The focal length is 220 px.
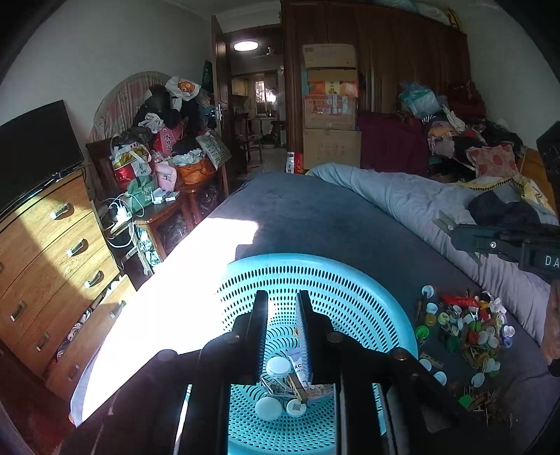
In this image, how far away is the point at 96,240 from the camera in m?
0.755

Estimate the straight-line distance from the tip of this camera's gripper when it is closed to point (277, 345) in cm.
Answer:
29.0

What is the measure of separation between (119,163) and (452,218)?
5.655 ft

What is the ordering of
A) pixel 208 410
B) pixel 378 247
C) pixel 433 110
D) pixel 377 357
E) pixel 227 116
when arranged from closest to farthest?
pixel 208 410
pixel 377 357
pixel 378 247
pixel 433 110
pixel 227 116

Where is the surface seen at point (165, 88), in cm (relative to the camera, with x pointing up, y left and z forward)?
(119.0, 90.4, 119.1)

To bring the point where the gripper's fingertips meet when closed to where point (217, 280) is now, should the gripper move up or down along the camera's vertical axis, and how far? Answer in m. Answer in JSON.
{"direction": "down", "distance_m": 0.039}

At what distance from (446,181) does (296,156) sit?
1.284m

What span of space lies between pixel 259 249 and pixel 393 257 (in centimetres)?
41.6

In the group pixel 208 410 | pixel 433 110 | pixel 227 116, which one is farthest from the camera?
pixel 227 116

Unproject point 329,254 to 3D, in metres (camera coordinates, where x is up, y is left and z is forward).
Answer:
(-0.042, -0.143, 0.613)

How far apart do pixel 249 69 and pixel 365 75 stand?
3105mm

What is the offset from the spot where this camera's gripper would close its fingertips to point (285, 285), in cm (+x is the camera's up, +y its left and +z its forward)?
(-5.9, -1.2, 30.5)

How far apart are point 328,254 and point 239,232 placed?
306 mm

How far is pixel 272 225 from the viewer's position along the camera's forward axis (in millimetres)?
759

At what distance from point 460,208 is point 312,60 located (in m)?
1.474

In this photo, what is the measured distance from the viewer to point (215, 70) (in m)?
1.493

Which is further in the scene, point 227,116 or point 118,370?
point 227,116

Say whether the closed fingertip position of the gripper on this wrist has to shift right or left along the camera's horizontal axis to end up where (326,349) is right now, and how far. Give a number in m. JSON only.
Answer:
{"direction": "right", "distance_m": 0.018}

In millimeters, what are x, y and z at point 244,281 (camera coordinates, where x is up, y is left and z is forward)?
(-81, 69, 407)

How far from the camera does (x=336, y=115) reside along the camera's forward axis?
1401 millimetres

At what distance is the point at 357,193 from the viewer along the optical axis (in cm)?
99.1

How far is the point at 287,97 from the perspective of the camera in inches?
65.75

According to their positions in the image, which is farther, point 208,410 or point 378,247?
point 378,247

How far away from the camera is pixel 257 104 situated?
4001 mm

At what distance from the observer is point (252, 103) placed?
3970mm

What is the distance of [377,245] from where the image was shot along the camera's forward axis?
25.38 inches

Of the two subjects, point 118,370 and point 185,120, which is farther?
point 185,120
